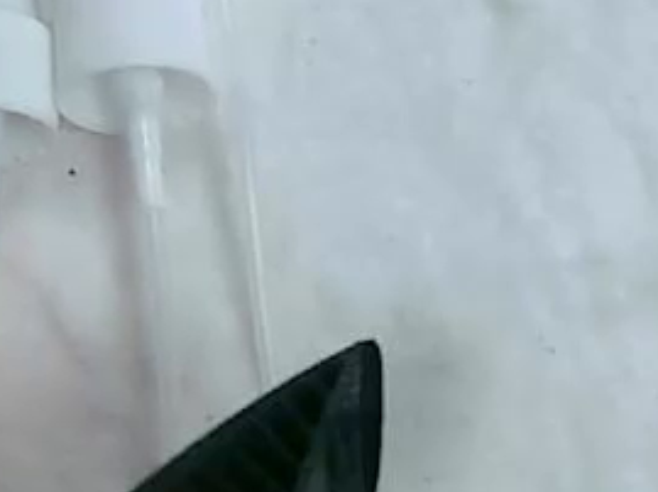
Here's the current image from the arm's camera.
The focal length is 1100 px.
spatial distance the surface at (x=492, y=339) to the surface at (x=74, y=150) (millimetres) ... 77
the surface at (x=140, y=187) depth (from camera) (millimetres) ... 189
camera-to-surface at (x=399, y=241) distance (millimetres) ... 185
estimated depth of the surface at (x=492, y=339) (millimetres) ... 179
